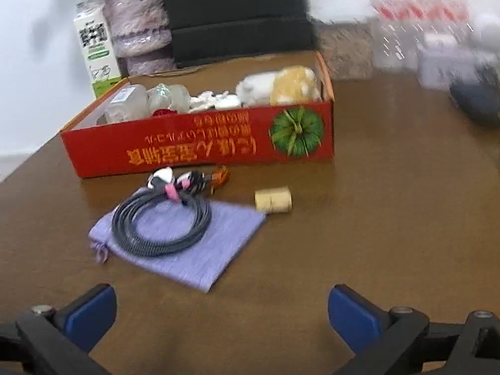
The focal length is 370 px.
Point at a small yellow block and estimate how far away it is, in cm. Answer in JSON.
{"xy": [274, 200], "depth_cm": 32.5}
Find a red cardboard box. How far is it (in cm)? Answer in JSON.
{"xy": [203, 146], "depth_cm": 40.5}
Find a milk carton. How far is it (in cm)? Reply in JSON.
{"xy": [97, 47], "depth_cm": 69.8}
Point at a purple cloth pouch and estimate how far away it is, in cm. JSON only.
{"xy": [208, 260], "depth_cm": 28.9}
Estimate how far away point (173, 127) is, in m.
0.40
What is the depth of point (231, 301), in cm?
25.6
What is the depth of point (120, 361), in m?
0.23
